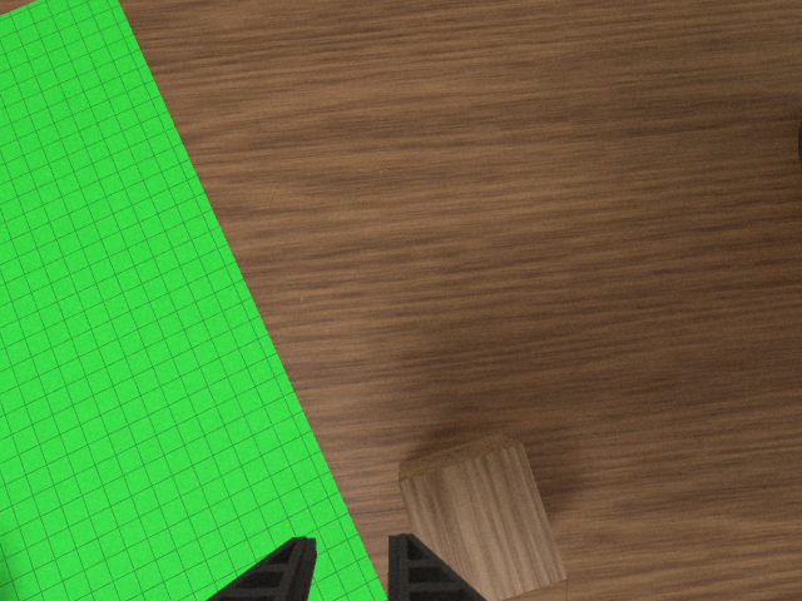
### How far should the hand move laterally to line up with the cube, in inches? Tell me briefly.
Approximately 1.3 inches to the right.

### If the end effector wanted to touch the point at (531,4), how should it shift along each of its own axes, in inches? Answer in a sentence.
2.7 inches to the right, 6.0 inches up and 5.8 inches forward to get there.

### How far away is the point at (739,24) from the hand's fingertips, in inches? Answer in a sentence.
The point at (739,24) is 10.1 inches away.

### Looking at the wrist camera feed, what's the up/down separation between the point at (673,208) and the gripper's pointing line, in inches? Answer in a sentence.
The point at (673,208) is 2.6 inches up.

### Along the direction of approach, how far does the cube lie ahead of the tips, in inches? Answer in a sentence.
That'd be 1.6 inches.

